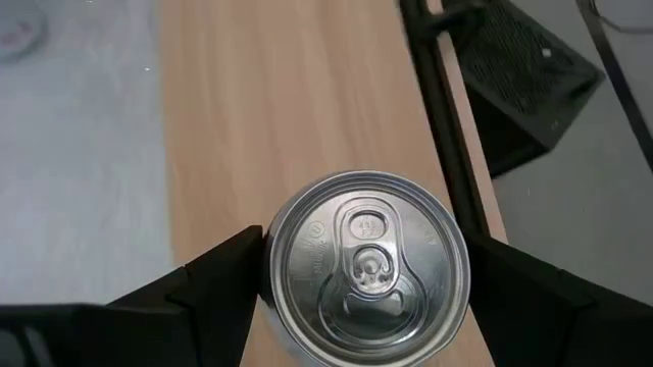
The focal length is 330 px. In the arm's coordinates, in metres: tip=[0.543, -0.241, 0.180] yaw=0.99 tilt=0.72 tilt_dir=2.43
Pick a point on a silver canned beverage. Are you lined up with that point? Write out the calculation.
Silver canned beverage: pixel (365, 286)
Where the gripper would land, going straight down: (363, 240)
Offset right in the image ≈ -0.003 m
Offset up in the image ≈ -0.015 m
Image right, in the arm's axes = (cos(yaw), sin(yaw)) = (cos(0.99), sin(0.99)) = (0.549, 0.836)
Image up, in the arm's axes = (-sin(yaw), cos(yaw)) = (-0.836, 0.549)
Move = offset right × image right + offset up × image up = -0.003 × (0.549, 0.836) + (-0.015) × (-0.836, 0.549) = (0.011, -0.011) m
Target = tip + move = (0.543, -0.241) + (0.011, -0.011) = (0.554, -0.252) m
Length of the move = √(0.011² + (-0.011)²) = 0.016 m
Lined up (within 0.02 m)? 0.016 < 0.02, so yes
